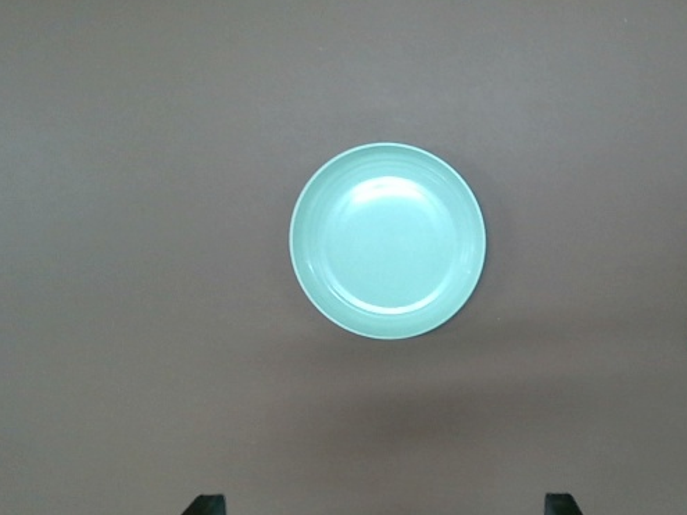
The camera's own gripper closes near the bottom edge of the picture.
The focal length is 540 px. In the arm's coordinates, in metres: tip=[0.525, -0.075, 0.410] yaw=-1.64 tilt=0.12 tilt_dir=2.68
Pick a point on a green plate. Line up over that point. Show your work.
Green plate: at (389, 240)
Where the gripper would land: (429, 282)
Gap right in the picture ≈ -0.040 m
Gap up in the picture ≈ 0.043 m
Picture right, in the arm's axes = (cos(yaw), sin(yaw)) = (cos(-1.64), sin(-1.64)) = (-0.069, -0.998)
Picture up, in the arm's axes = (-sin(yaw), cos(yaw)) = (0.998, -0.069)
Move = gap right × picture right + gap up × picture up = -0.040 × (-0.069, -0.998) + 0.043 × (0.998, -0.069) = (0.046, 0.037) m
Target = tip + move = (0.525, -0.075) + (0.046, 0.037) = (0.571, -0.038) m
Distance to move = √(0.046² + 0.037²) = 0.059 m
Lined up before moving (within 0.02 m)? 0.059 ≥ 0.02, so no
